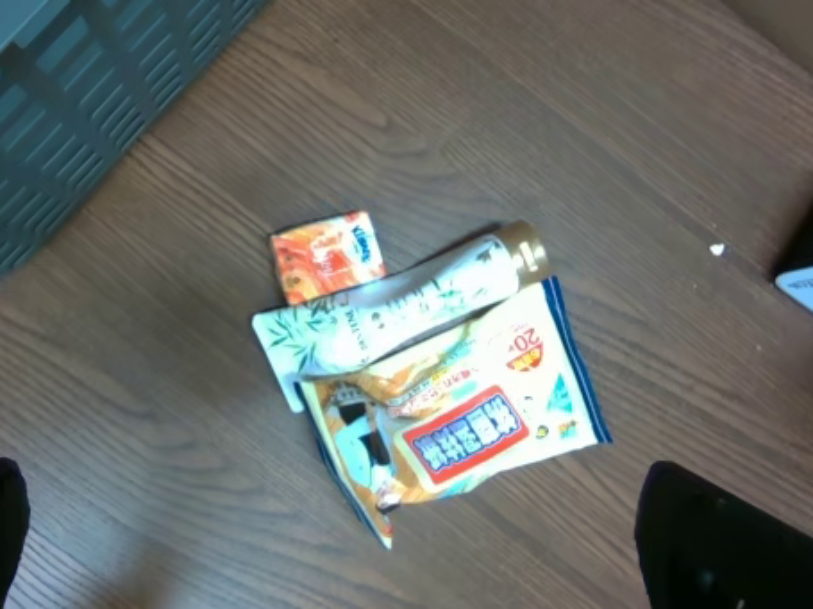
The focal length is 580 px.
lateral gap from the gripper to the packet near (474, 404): Right 4.2 inches.
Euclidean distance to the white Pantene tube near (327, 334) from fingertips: 12.4 inches.
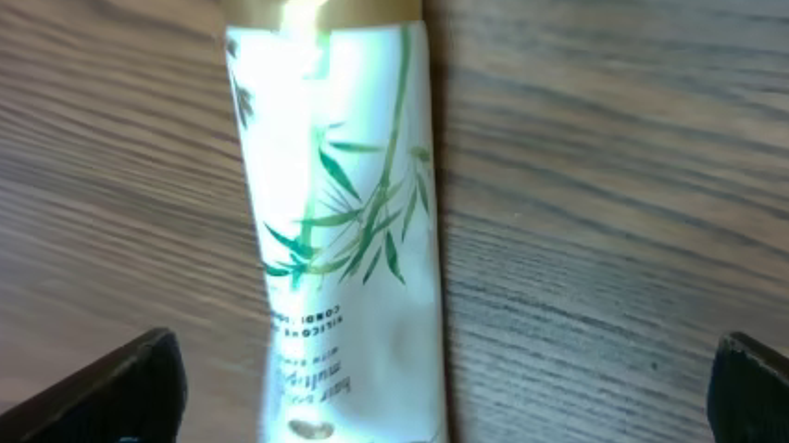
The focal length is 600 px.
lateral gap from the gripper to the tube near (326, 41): Left 1.0 inches.
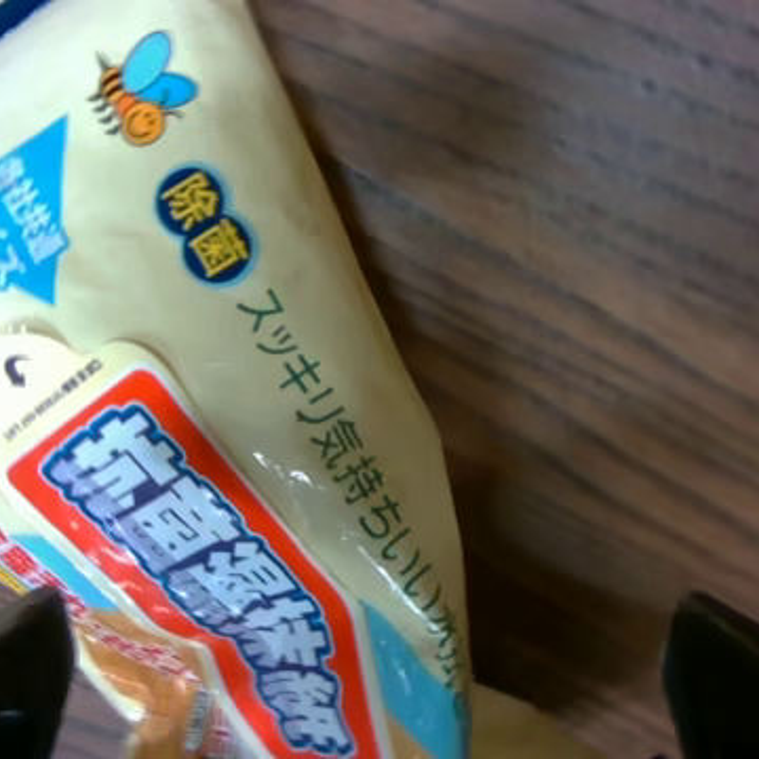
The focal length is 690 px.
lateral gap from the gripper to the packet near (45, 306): Left 2.1 inches.
